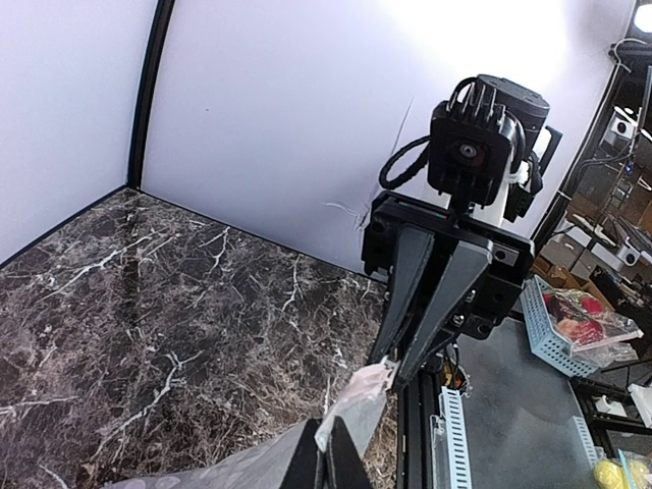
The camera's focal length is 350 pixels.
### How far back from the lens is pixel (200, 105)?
742 millimetres

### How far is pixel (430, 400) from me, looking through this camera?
525 millimetres

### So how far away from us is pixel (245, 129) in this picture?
752 millimetres

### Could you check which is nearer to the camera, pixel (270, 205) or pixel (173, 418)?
pixel (173, 418)

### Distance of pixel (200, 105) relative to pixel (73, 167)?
322 millimetres

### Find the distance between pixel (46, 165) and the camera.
509 millimetres

